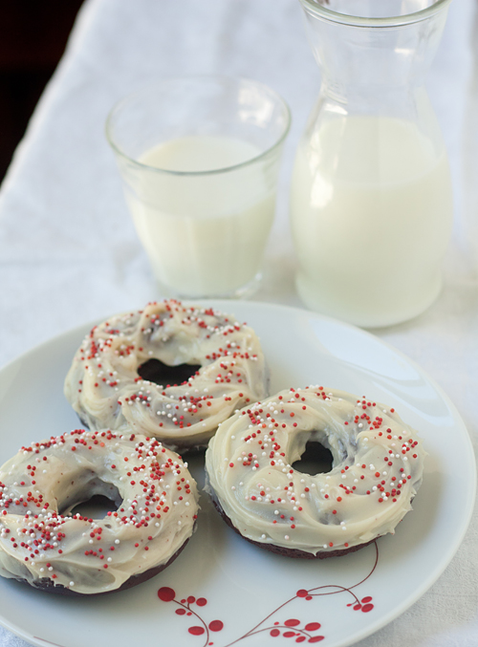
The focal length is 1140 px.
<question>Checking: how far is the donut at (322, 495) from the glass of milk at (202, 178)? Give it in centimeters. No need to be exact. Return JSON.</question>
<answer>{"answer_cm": 17}</answer>
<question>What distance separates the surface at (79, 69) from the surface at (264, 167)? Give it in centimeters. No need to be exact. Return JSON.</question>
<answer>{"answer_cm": 22}</answer>
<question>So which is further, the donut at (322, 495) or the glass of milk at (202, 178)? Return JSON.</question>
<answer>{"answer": "glass of milk"}</answer>
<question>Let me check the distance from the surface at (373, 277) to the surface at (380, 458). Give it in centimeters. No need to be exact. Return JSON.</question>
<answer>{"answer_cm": 11}</answer>
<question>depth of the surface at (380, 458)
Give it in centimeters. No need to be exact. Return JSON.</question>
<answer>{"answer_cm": 43}</answer>
